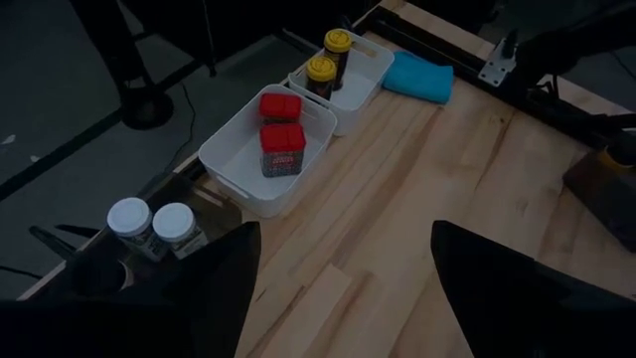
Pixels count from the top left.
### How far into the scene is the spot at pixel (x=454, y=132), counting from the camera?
0.655 meters

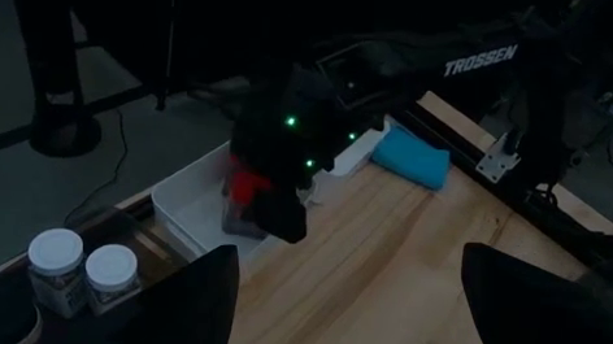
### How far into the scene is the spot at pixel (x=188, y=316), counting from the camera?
0.074 meters

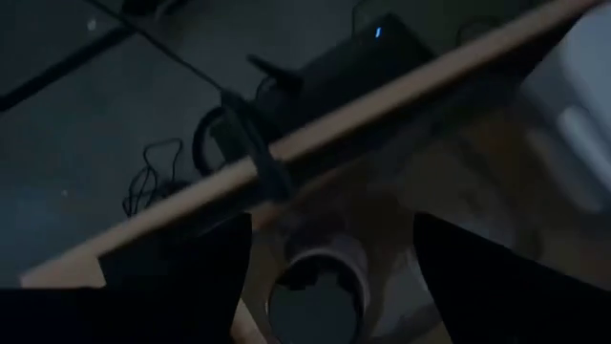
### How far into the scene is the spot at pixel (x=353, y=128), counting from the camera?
0.246 meters

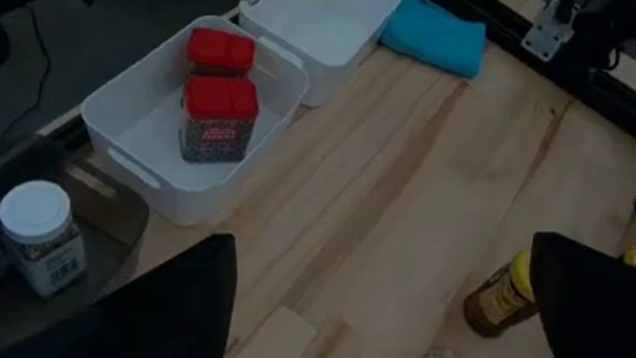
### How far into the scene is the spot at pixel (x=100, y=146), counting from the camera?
0.490 meters

